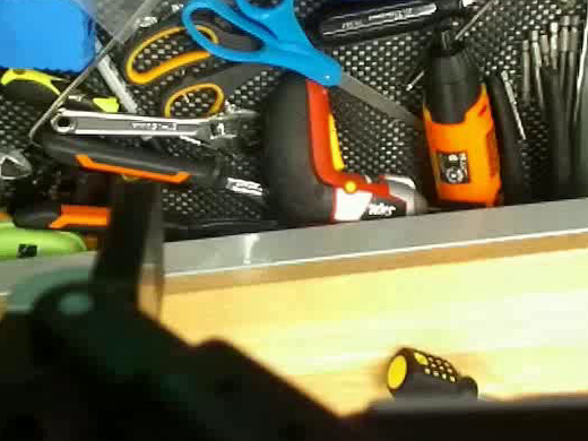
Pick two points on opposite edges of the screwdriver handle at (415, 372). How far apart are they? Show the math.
Physical size: about 5.6 cm
Edges: (386, 372), (461, 373)
Size in pixels = sqrt((461 - 386)^2 + (373 - 372)^2) = 75 px
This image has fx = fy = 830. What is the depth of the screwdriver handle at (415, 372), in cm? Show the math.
Distance from the camera = focal length * physical size / size in pixels = 830 * 5.6 / 75 = 62.0 cm
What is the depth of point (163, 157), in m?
0.616
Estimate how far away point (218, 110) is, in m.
0.619
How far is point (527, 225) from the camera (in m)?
0.598
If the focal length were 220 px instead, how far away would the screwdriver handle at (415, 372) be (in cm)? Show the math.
Distance from the camera = focal length * physical size / size in pixels = 220 * 5.6 / 75 = 16.4 cm
